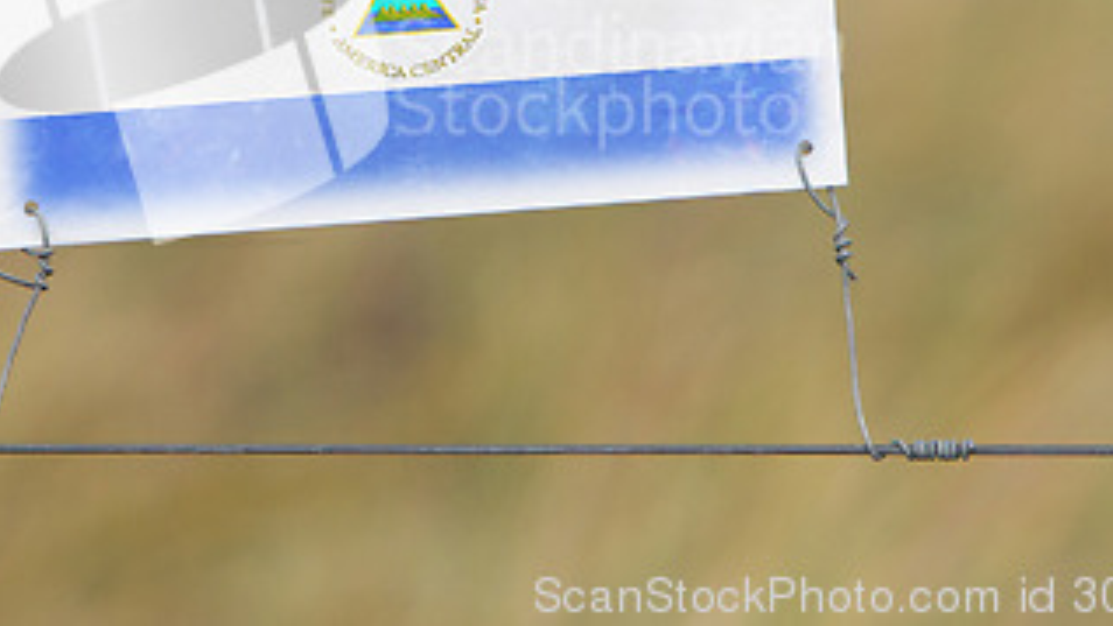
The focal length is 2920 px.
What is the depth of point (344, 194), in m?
0.879
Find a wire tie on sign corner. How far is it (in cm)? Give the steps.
Pixel: (852, 333)
Edge pixels: (799, 145), (911, 459)
Span in pixels = sqrt((911 - 799)**2 + (459 - 145)**2) = 333 px
Physical span ~ 10.0 cm
Distance = focal length * physical span / span in pixels = 2920 * 10.0 / 333 = 87.7 cm
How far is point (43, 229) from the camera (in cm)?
88.2
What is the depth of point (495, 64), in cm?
88.3
